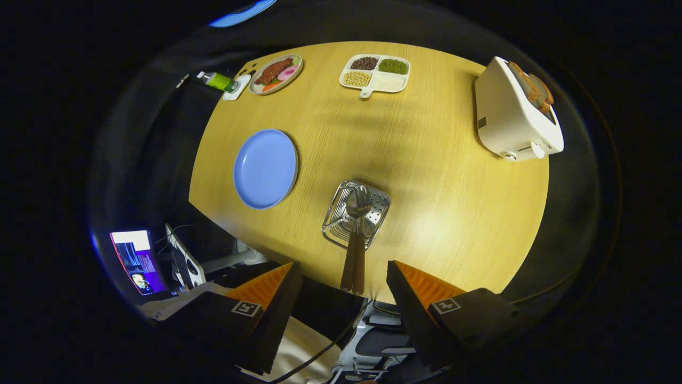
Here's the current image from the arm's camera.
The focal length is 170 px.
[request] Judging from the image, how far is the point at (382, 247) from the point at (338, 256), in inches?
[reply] 3.8
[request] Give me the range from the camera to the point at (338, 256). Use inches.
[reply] 13.6
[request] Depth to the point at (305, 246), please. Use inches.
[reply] 14.5
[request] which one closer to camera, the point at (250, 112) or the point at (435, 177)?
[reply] point at (435, 177)
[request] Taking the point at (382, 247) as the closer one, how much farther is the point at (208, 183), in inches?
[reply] 6.5
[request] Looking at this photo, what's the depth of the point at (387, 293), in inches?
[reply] 12.3
